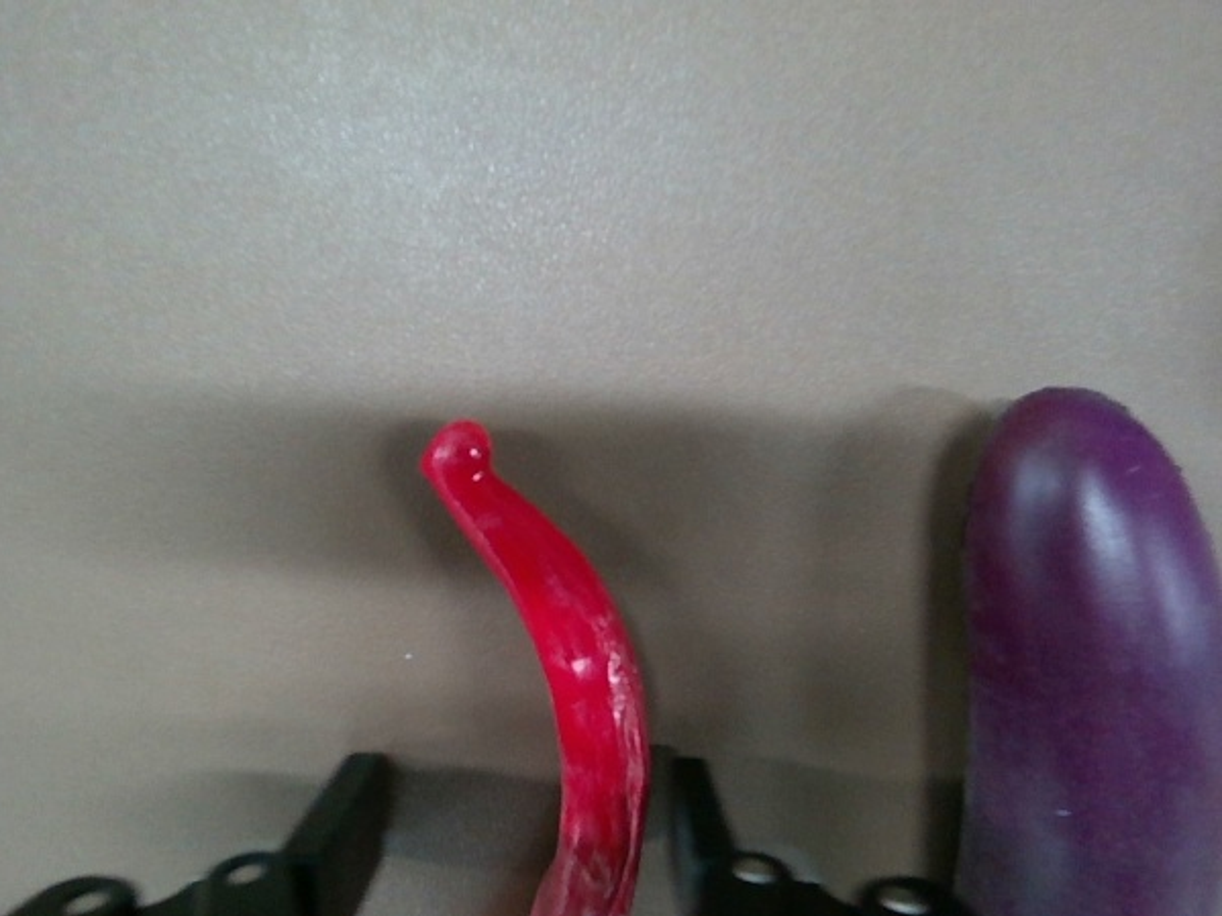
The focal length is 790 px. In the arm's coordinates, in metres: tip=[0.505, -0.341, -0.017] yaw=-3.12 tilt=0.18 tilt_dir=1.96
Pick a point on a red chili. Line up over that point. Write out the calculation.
Red chili: at (566, 676)
Spot straight below the gripper: (525, 797)
Gap right in the image ~ 0.008 m
Gap up in the image ~ 0.042 m
Image right, in the arm's axes = (cos(yaw), sin(yaw)) = (cos(-3.12), sin(-3.12)) = (-1.000, -0.022)
Image up, in the arm's axes = (-sin(yaw), cos(yaw)) = (0.022, -1.000)
Move = gap right * image right + gap up * image up = 0.008 * (-1.000, -0.022) + 0.042 * (0.022, -1.000) = (-0.007, -0.042) m
Target = tip + move = (0.505, -0.341) + (-0.007, -0.042) = (0.498, -0.383) m
Length of the move = sqrt((-0.007)**2 + (-0.042)**2) = 0.043 m
Lined up before moving (within 0.02 m)? 0.043 >= 0.02, so no
